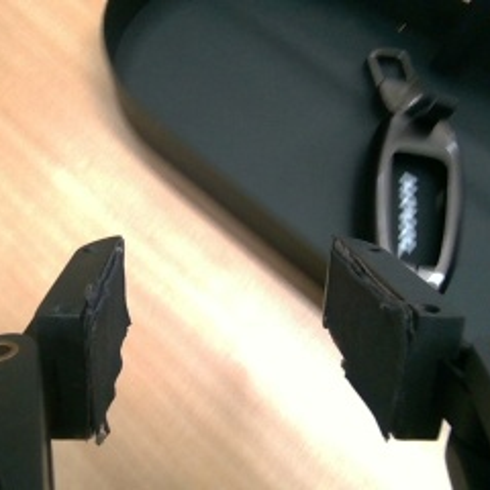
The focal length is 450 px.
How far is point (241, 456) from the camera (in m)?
0.166
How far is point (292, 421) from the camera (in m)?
0.170
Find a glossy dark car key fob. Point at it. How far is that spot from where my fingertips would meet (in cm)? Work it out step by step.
Where the fingertips would meet: pixel (224, 270), depth ≈ 11.2 cm
Glossy dark car key fob: pixel (419, 192), depth ≈ 19.1 cm
Forward = object depth - fingertip depth = 19.1 - 11.2 = 7.9 cm
Right of the fingertips ≈ 9.1 cm
Down from the fingertips ≈ -2.9 cm
Straight-line distance = √(forward² + right² + down²) = √(7.9² + 9.1² + (-2.9)²) = 12.4 cm
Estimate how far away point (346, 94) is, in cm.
22.8
